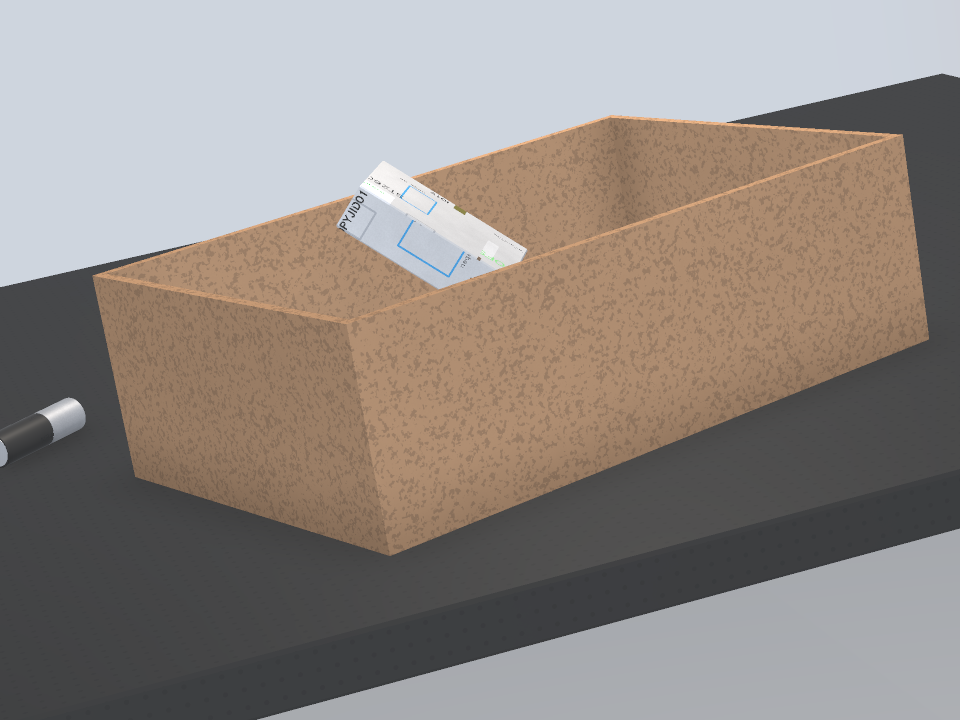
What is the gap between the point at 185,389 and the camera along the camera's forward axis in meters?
1.449

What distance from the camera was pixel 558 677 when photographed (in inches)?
133.84

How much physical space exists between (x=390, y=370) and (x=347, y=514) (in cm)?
8.4

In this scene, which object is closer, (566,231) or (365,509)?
(365,509)

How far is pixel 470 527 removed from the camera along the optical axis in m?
1.344

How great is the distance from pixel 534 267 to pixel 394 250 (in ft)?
0.407

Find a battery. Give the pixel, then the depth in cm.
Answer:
(40, 430), 161.2 cm

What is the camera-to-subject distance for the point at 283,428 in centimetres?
137.3

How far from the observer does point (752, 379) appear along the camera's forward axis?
145.2 centimetres

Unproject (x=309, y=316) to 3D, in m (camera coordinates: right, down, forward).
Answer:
(-0.084, -0.021, 1.320)

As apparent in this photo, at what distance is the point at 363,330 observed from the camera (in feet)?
4.259

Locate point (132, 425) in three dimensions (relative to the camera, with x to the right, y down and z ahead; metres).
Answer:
(-0.197, 0.037, 1.515)

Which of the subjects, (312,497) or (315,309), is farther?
(315,309)

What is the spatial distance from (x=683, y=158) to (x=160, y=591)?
19.29 inches

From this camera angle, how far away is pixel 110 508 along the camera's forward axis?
4.856 feet

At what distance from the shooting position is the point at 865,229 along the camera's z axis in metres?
1.488

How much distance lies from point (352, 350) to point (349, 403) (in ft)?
0.100
